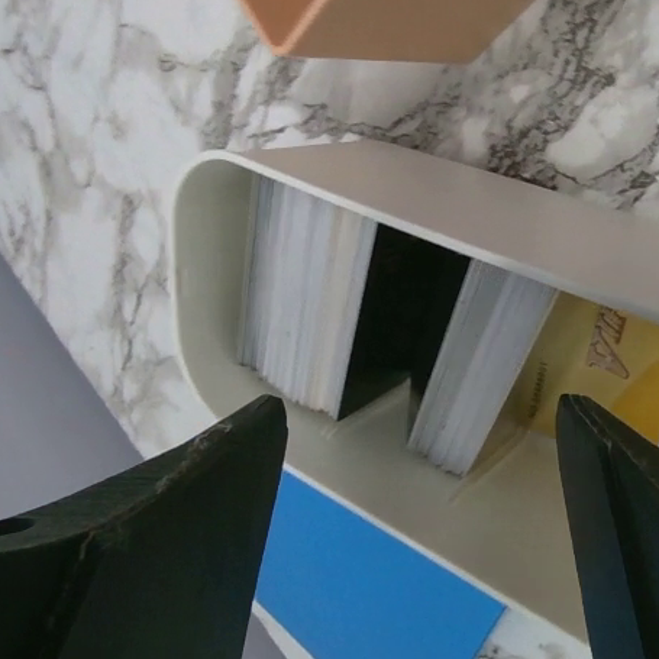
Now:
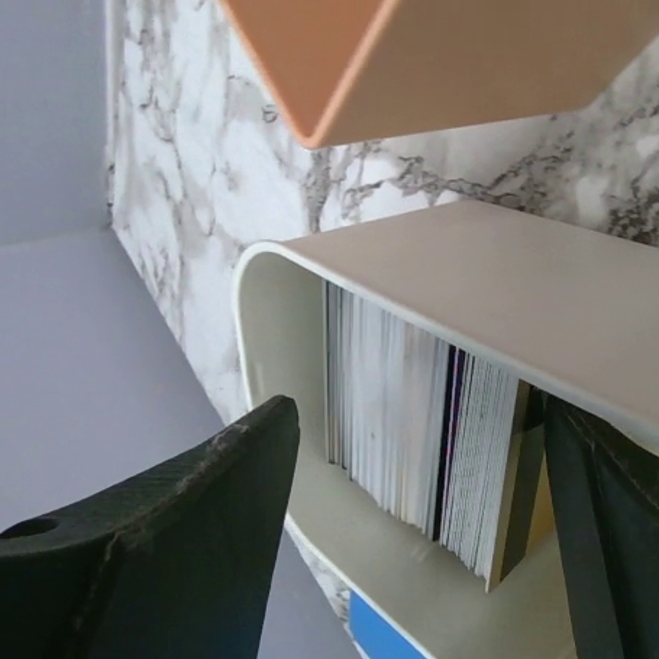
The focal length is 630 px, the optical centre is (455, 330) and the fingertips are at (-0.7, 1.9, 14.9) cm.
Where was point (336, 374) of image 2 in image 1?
[256, 282]
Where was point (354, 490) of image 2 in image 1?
[261, 386]
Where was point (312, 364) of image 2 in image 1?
[231, 275]
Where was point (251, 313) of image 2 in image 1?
[186, 221]
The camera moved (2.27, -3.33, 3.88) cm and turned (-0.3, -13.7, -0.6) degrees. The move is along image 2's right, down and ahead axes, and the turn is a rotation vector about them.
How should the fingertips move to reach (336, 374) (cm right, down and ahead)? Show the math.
Match in image 1: (256, 282)
Lens distortion: small
With the camera's turn undone = (256, 282) rotated by (0.3, 13.7, 0.6) degrees = (413, 280)
Disparity in y = 280 - 374 = -94 px
Pixels from centre = 280 - 330 = -50 px
Depth = (focal length × move down - pixels from centre × move ahead) / disparity = (630 × (-3.33) - (-50) × 3.88) / (-94) = (-2097.9 - (-194)) / (-94) = -1903.9 / (-94) = 20.3 cm
Right of the camera = (x - centre x) × depth / focal length = (336 - 455) × 20.3 / 630 = -3.8 cm
Down from the camera = (y - centre y) × depth / focal length = (374 - 330) × 20.3 / 630 = 1.4 cm
From the fingertips = (right, down, depth) - fingertips = (-3.8, 1.4, 20.3) - (-0.7, 1.9, 14.9) = (-3.1, -0.5, 5.4) cm
Between the fingers? no
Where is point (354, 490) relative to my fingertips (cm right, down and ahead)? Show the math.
Match in image 1: (261, 386)
Lens distortion: small
With the camera's turn undone = (261, 386) rotated by (0.3, 13.7, 0.6) degrees = (417, 379)
Disparity in y = 379 - 490 = -111 px
Pixels from centre = 379 - 330 = 49 px
Depth = (focal length × move down - pixels from centre × move ahead) / disparity = (630 × (-3.33) - 49 × 3.88) / (-111) = (-2097.9 - 190.12) / (-111) = -2288.02 / (-111) = 20.6 cm
Right of the camera = (x - centre x) × depth / focal length = (354 - 455) × 20.6 / 630 = -3.3 cm
Down from the camera = (y - centre y) × depth / focal length = (490 - 330) × 20.6 / 630 = 5.2 cm
From the fingertips = (right, down, depth) - fingertips = (-3.3, 5.2, 20.6) - (-0.7, 1.9, 14.9) = (-2.6, 3.3, 5.7) cm
Between the fingers? no
